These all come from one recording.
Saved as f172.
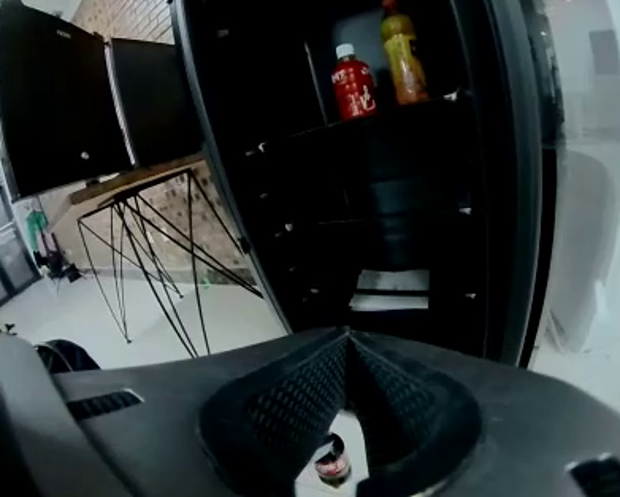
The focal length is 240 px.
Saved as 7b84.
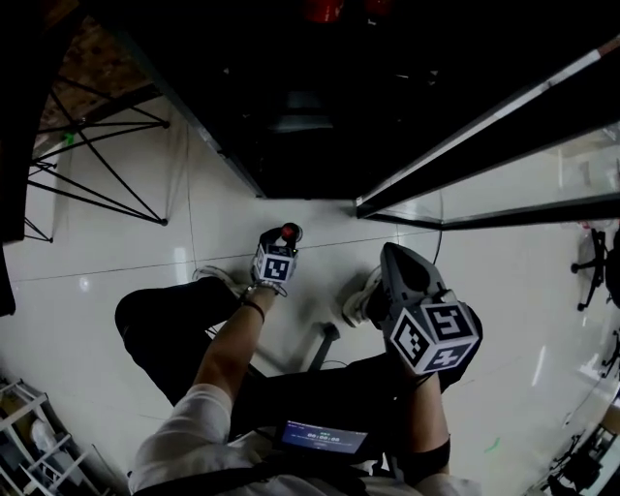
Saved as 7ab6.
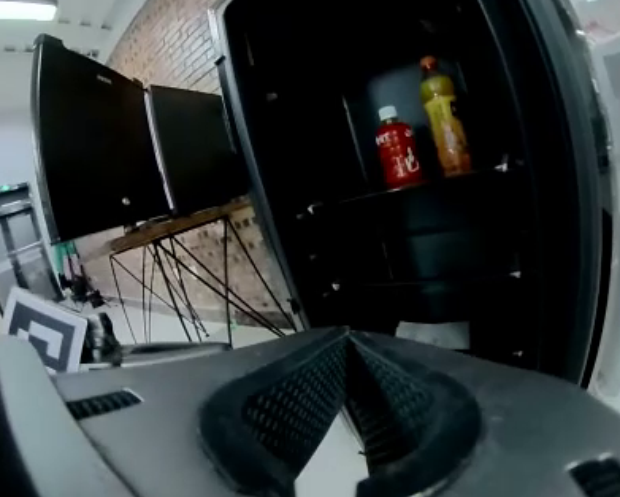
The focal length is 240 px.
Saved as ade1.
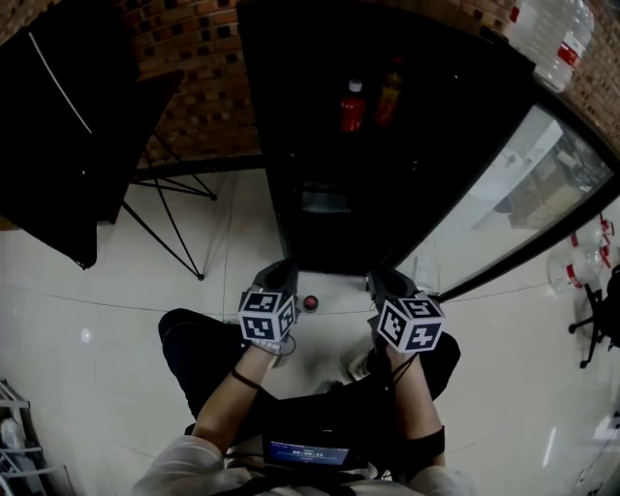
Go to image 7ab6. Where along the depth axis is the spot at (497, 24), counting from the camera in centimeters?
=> 10.5
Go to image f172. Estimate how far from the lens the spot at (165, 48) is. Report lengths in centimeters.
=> 75.3
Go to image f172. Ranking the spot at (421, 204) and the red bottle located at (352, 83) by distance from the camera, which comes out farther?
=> spot at (421, 204)
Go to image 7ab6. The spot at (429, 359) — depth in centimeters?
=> 7.7
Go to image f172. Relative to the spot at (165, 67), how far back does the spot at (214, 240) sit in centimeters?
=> 68.8
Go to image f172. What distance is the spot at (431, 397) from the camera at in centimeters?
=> 6.4
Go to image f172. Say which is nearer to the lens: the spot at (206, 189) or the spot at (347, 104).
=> spot at (347, 104)
